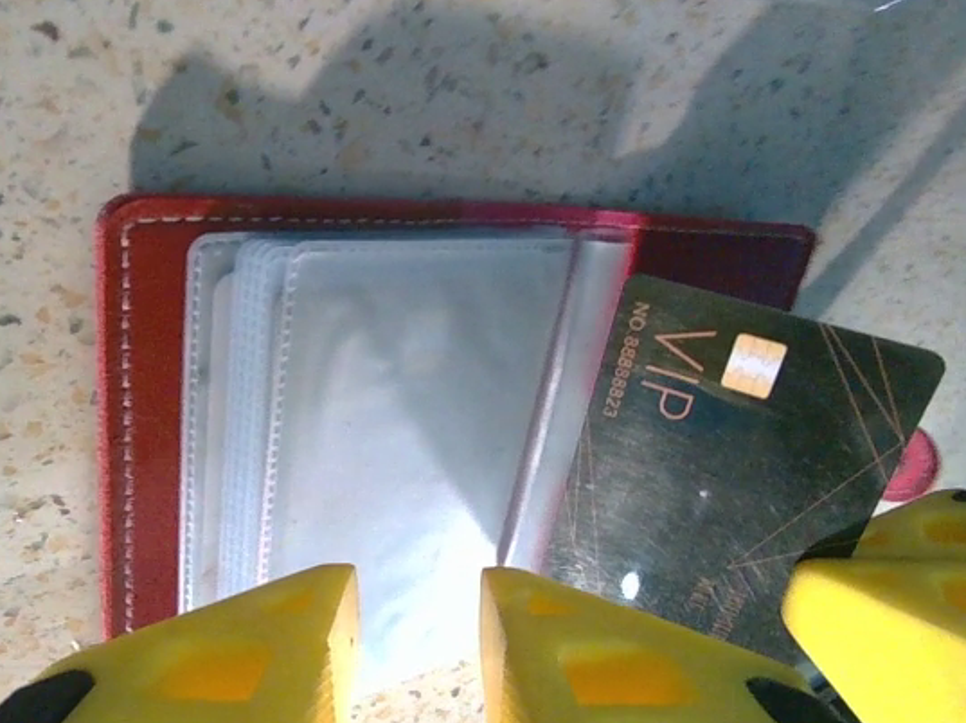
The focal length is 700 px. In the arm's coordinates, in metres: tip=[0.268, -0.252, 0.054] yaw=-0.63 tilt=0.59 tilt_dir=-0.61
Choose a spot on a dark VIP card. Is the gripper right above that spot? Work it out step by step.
Dark VIP card: at (727, 437)
Where the gripper would land: (322, 492)
Gap right in the picture ≈ 0.073 m
Gap up in the picture ≈ -0.002 m
Picture right, in the arm's axes = (cos(yaw), sin(yaw)) = (cos(-0.63), sin(-0.63)) = (0.808, -0.589)
Picture up, in the arm's axes = (-sin(yaw), cos(yaw)) = (0.589, 0.808)
Move = gap right × picture right + gap up × picture up = 0.073 × (0.808, -0.589) + (-0.002) × (0.589, 0.808) = (0.058, -0.045) m
Goal = tip + move = (0.268, -0.252) + (0.058, -0.045) = (0.326, -0.297) m
Distance to move = √(0.058² + (-0.045)²) = 0.073 m
Lined up (within 0.02 m)? 0.073 ≥ 0.02, so no
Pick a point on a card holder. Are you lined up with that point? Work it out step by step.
Card holder: at (143, 401)
Where the gripper would land: (322, 492)
Gap right in the picture ≈ -0.023 m
Gap up in the picture ≈ 0.022 m
Picture right, in the arm's axes = (cos(yaw), sin(yaw)) = (cos(-0.63), sin(-0.63)) = (0.808, -0.589)
Picture up, in the arm's axes = (-sin(yaw), cos(yaw)) = (0.589, 0.808)
Move = gap right × picture right + gap up × picture up = -0.023 × (0.808, -0.589) + 0.022 × (0.589, 0.808) = (-0.006, 0.031) m
Goal = tip + move = (0.268, -0.252) + (-0.006, 0.031) = (0.262, -0.221) m
Distance to move = √((-0.006)² + 0.031²) = 0.032 m
Lined up (within 0.02 m)? 0.032 ≥ 0.02, so no
